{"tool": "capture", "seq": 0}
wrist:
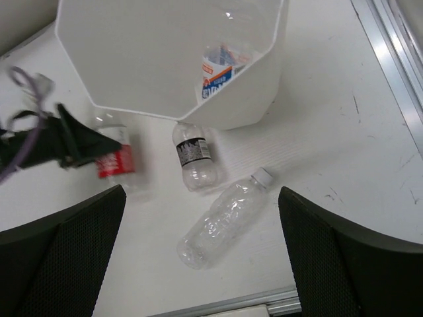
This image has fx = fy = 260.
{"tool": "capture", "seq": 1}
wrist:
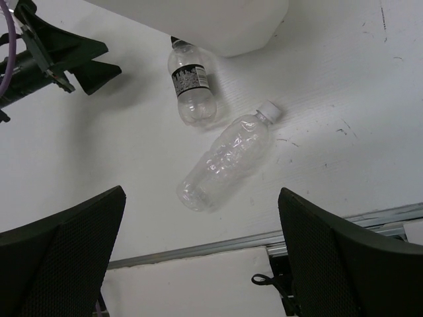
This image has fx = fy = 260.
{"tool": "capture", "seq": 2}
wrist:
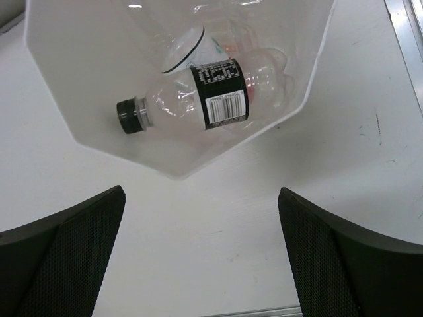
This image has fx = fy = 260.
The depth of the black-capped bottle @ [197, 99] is 21 cm.
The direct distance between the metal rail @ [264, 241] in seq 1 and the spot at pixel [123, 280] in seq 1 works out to 33 cm.
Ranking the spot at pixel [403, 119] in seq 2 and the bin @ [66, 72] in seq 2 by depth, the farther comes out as the spot at pixel [403, 119] in seq 2.
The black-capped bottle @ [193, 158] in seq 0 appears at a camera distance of 44 cm.
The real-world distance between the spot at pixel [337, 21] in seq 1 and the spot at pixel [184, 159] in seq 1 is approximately 32 cm.
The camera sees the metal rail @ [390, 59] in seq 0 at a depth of 41 cm.
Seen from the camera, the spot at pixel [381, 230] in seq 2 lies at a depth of 39 cm.
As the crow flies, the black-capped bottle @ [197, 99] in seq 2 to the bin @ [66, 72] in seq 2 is 11 cm.
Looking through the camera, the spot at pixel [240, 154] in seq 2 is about 44 cm away.
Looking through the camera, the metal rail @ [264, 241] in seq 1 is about 45 cm away.
